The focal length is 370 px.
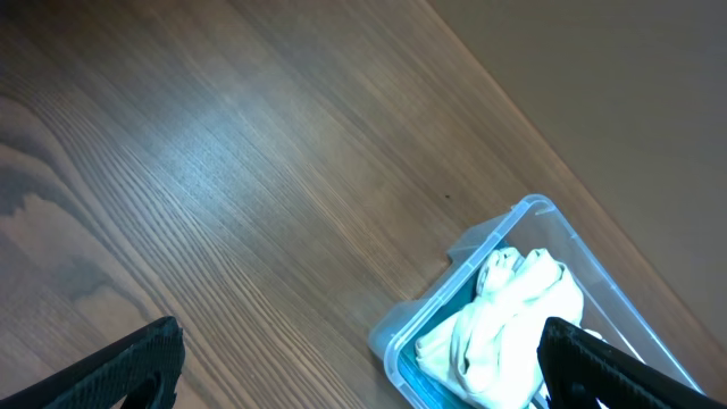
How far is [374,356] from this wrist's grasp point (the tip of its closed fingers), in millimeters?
411

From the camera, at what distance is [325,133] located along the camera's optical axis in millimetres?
518

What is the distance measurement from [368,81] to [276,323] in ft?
1.197

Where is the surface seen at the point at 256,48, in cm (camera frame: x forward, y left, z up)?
(51.5, 15.3, 22.1)

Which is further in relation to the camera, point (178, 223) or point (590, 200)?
point (590, 200)

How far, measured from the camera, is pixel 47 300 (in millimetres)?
391

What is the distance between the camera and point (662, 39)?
43.2 cm

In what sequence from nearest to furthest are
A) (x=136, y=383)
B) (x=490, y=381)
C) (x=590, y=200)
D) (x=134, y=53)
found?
(x=136, y=383) < (x=490, y=381) < (x=134, y=53) < (x=590, y=200)

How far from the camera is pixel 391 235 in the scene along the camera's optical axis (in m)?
0.514

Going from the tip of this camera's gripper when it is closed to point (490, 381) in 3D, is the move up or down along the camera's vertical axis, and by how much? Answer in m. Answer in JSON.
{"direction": "down", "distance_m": 0.143}

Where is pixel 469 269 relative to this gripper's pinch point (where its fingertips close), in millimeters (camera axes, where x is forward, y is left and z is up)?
(291, -110, -34)

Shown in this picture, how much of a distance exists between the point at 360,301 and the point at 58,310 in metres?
0.336

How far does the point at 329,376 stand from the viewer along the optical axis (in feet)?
1.489

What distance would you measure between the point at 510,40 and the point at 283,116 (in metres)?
0.364

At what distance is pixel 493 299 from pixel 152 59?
51.3 cm

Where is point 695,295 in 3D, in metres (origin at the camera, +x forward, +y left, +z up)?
(0.621, -0.563, -0.154)

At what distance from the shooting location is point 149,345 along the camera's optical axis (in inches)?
3.16

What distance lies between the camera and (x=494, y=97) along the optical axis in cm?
61.7

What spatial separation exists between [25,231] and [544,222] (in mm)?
589

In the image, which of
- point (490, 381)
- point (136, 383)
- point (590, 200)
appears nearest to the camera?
point (136, 383)

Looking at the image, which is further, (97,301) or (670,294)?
(670,294)

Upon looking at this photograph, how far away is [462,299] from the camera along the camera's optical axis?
0.450 metres

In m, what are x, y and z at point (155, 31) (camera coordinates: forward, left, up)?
(0.480, 0.276, 0.229)

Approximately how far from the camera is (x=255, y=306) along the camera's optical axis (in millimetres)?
447

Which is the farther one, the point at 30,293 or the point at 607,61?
the point at 607,61

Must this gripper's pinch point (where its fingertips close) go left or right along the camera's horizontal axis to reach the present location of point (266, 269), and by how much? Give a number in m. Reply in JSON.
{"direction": "left", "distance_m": 0.122}

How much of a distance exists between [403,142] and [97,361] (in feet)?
1.670
